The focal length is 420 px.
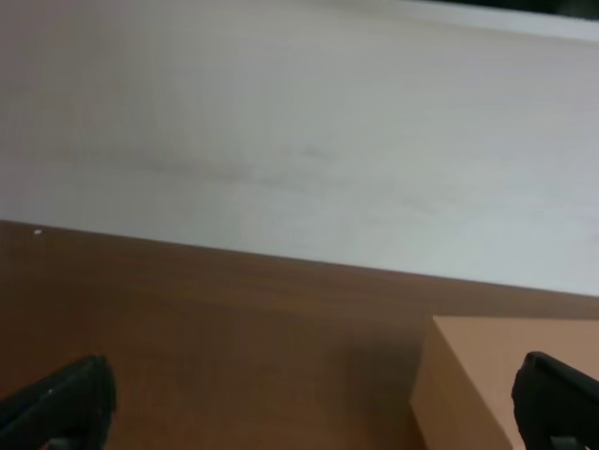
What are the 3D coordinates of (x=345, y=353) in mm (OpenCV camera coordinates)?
(51, 141, 455)

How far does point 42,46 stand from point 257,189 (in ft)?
1.167

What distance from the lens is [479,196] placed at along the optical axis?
1.958 ft

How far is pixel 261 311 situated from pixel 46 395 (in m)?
0.450

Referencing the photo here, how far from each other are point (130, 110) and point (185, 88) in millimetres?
90

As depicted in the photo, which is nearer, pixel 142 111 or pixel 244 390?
pixel 244 390

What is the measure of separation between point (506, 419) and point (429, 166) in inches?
15.74

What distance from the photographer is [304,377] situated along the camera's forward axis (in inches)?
16.35

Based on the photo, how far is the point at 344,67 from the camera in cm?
55.5

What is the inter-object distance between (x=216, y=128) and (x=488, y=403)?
492mm

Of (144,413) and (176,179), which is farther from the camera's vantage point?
(176,179)

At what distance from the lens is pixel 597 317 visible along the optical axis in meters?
0.574

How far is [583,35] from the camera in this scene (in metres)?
0.507

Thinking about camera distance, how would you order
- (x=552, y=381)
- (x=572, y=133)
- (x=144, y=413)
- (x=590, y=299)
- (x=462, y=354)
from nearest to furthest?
(x=552, y=381) → (x=462, y=354) → (x=144, y=413) → (x=572, y=133) → (x=590, y=299)

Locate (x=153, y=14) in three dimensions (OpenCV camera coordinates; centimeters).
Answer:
(-19.3, -28.0, 56.1)

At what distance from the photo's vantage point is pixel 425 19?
1.713ft

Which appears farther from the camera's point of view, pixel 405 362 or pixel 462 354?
pixel 405 362

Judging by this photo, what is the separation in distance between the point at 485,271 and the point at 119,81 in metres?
0.617

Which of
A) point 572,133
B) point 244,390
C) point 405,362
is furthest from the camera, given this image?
point 572,133

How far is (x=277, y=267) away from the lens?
62.8 cm

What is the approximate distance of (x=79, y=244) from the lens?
64.3 cm

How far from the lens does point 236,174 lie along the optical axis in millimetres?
629

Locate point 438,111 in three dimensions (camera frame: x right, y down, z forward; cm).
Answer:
(19.2, -15.6, 56.1)
